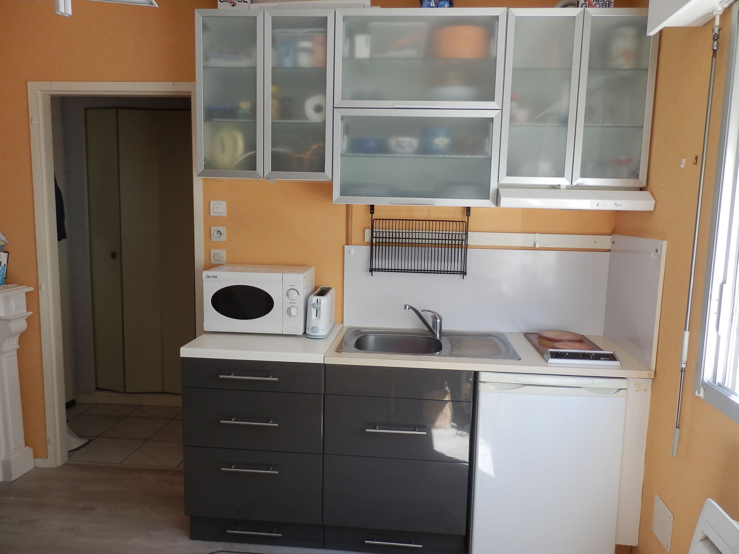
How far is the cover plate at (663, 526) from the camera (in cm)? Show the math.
Edge pixels: (656, 494), (668, 552)
True span ≈ 22.1 cm
Span in pixels = √((668 − 656)² + (552 − 494)²) = 59 px
Focal length ≈ 530 px
Distance from the camera = focal length × true span ÷ span in pixels = 530 × 22.1 ÷ 59 = 198.5 cm
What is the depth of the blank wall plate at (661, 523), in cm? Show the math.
Edge pixels: (656, 494), (668, 552)
True span ≈ 22.1 cm
Span in pixels = √((668 − 656)² + (552 − 494)²) = 59 px
Distance from the camera = focal length × true span ÷ span in pixels = 530 × 22.1 ÷ 59 = 198.5 cm
